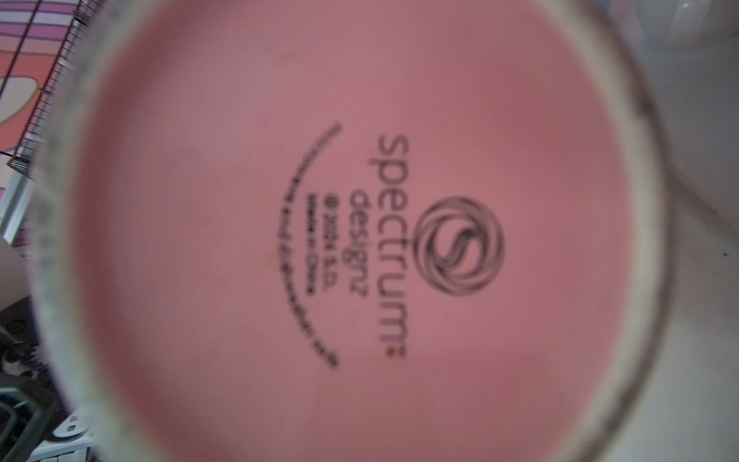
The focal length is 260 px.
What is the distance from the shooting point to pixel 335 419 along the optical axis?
0.336 ft

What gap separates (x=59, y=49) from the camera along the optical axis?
43.8cm

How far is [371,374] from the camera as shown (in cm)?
10.7

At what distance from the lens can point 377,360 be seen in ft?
0.356

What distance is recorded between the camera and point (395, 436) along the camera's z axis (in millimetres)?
100

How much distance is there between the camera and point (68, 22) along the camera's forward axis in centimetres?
43.7

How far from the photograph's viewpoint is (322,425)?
10.3cm
